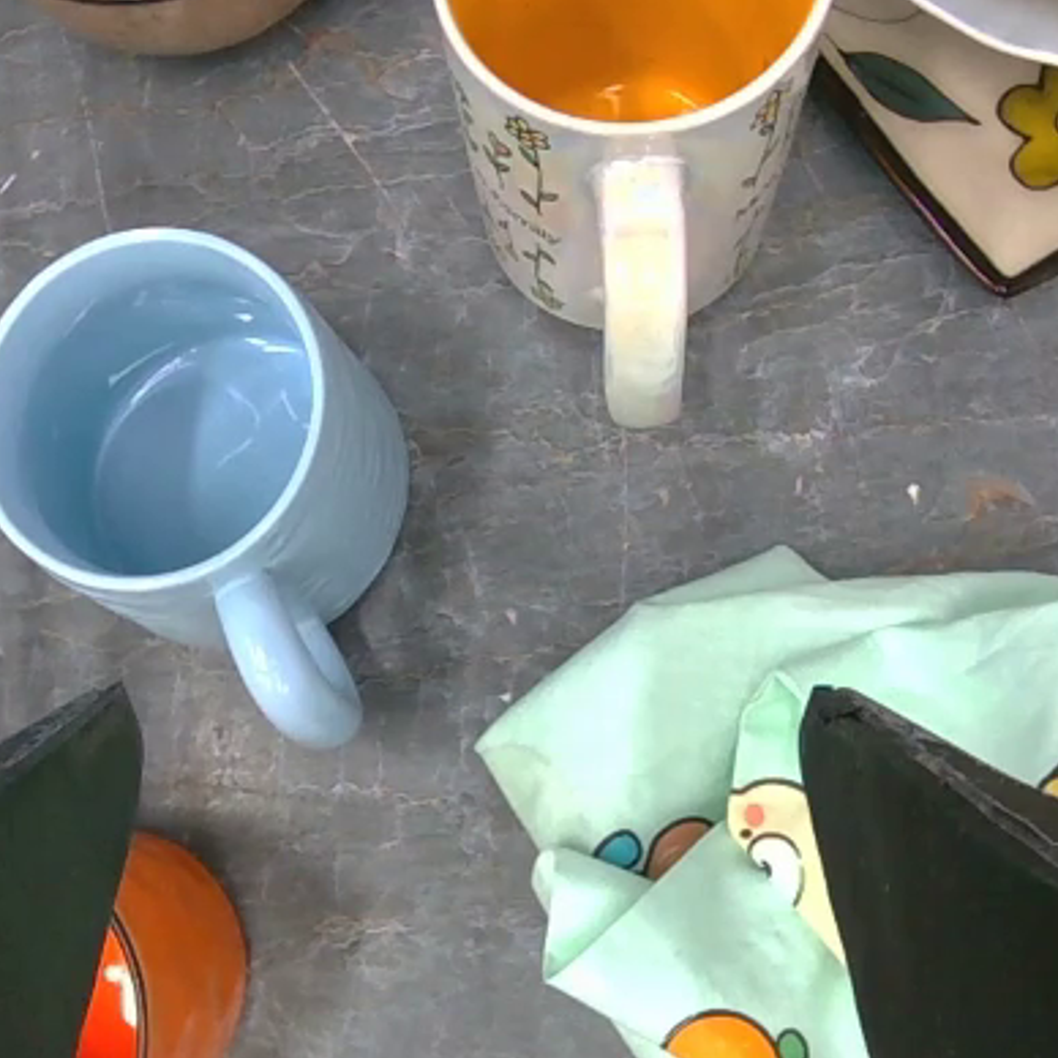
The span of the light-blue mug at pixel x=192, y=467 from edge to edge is 11.8 centimeters.
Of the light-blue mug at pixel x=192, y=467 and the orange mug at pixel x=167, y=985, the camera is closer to the orange mug.
